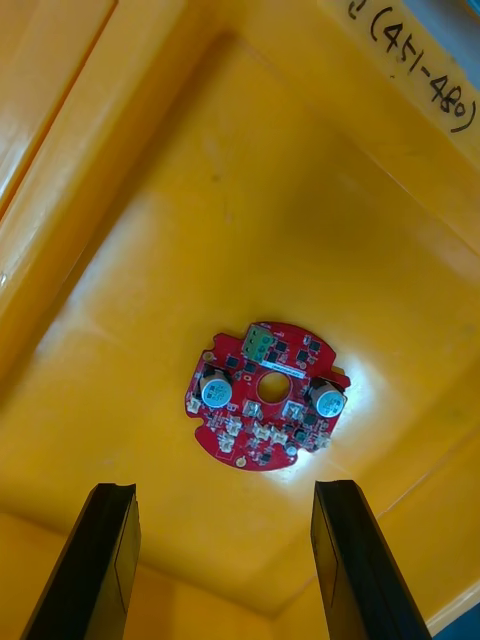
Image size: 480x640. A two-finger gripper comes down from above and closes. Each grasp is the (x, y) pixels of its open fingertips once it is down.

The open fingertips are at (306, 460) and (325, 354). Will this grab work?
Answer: Yes

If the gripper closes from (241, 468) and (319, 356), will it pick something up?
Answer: Yes

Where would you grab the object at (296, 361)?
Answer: [[186, 442], [261, 316]]

